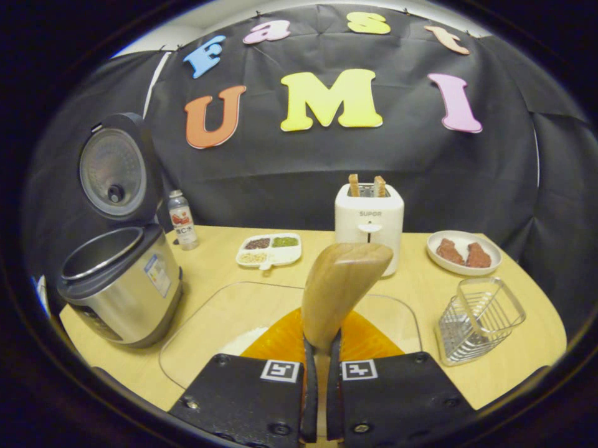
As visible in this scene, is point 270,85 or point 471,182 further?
point 270,85

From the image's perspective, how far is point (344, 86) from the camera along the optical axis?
52.8cm

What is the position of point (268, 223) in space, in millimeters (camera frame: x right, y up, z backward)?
(-116, 1, -748)

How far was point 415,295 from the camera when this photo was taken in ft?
0.97

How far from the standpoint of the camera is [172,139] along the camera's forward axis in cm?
64.6

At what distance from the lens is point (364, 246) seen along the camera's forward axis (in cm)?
8.8

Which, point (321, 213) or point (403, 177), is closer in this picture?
point (403, 177)

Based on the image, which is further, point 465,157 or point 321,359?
point 465,157

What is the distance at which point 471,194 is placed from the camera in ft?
1.67

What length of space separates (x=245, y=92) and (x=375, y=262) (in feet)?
2.67

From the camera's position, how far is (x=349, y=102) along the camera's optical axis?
54.6cm

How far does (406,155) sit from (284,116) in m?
0.44

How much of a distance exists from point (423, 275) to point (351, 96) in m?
0.66

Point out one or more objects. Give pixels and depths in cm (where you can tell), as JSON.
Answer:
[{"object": "open cooker", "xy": [116, 286]}, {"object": "clear glass tray", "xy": [209, 317]}, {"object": "small bottle", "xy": [182, 219], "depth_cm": 50.1}, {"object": "white toaster", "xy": [369, 221], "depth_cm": 31.8}, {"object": "wire chopstick holder", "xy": [477, 320]}, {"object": "wooden spoon", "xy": [343, 283], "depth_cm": 8.2}]

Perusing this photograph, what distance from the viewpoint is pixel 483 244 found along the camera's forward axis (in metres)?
0.36

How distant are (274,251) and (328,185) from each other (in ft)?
1.06

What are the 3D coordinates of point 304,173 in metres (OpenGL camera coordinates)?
(0.016, 0.193, -0.662)

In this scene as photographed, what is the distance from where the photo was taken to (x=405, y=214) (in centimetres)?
61.5
